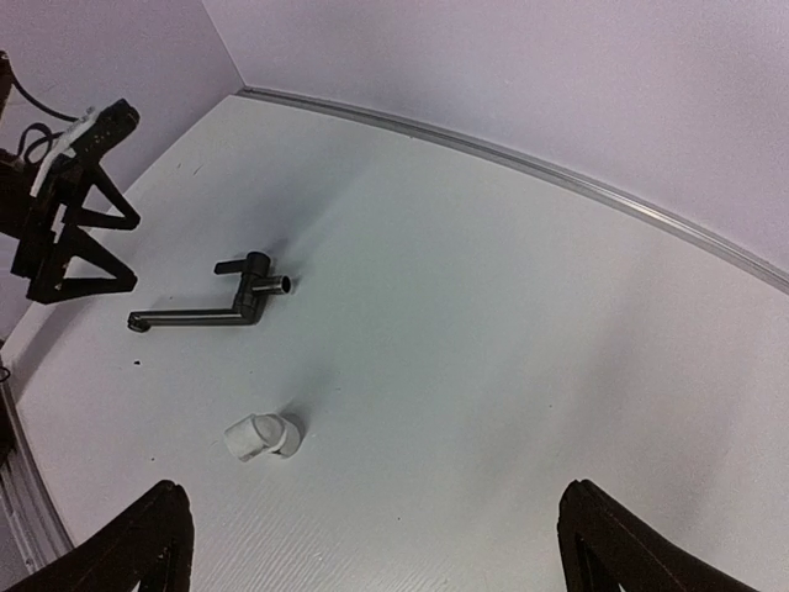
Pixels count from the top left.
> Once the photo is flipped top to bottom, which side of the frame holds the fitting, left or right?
left
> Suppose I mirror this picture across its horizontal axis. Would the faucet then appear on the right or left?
left
